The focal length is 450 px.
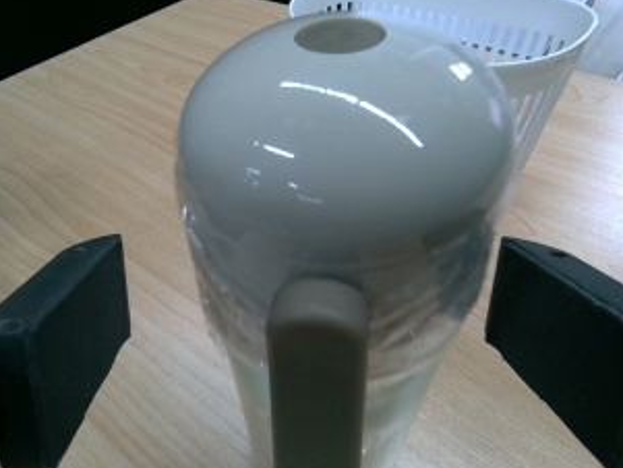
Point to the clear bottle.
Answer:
(342, 266)

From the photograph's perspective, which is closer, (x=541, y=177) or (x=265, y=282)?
(x=265, y=282)

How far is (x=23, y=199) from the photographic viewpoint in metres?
0.295

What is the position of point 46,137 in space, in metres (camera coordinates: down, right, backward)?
(-0.079, -0.217, -0.348)

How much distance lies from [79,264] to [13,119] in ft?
1.245

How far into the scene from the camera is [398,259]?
2.67 inches

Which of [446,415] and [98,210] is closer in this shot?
[446,415]

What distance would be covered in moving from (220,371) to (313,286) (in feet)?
0.532

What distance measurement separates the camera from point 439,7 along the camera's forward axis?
29.9 centimetres

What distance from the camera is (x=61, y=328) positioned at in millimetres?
66

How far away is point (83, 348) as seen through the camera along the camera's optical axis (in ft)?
0.242

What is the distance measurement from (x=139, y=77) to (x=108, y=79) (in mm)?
30

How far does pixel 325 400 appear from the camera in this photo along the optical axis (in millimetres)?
66

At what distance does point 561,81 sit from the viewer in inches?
9.30

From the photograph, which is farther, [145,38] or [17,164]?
[145,38]

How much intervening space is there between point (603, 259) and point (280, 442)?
0.252 metres

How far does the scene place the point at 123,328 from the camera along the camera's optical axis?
90 mm

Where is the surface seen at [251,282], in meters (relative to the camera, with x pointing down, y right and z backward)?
(0.008, -0.010, -0.074)
